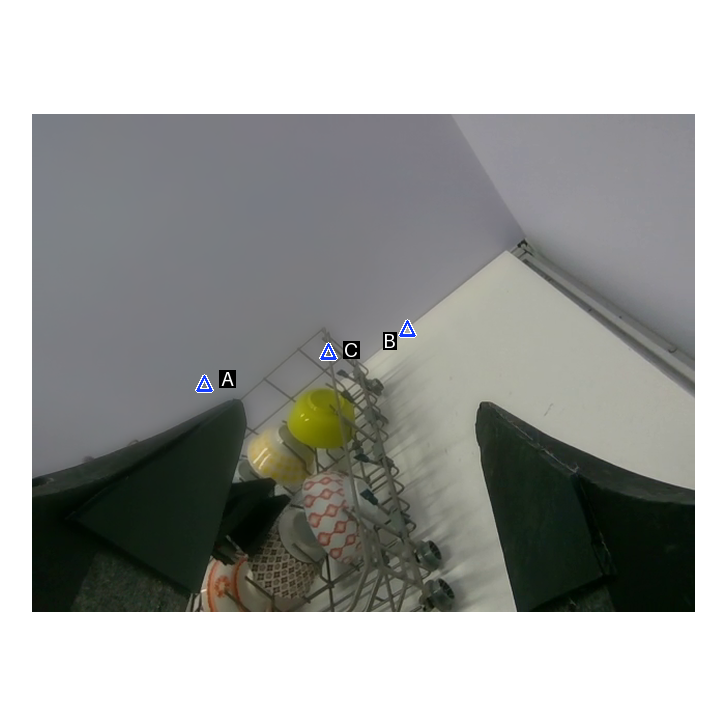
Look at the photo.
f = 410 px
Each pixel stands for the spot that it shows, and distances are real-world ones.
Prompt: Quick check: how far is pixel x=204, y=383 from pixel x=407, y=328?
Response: 0.423 m

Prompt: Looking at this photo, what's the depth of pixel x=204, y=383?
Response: 0.814 m

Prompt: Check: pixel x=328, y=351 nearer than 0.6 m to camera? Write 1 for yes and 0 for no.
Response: 0

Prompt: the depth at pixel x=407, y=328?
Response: 0.827 m

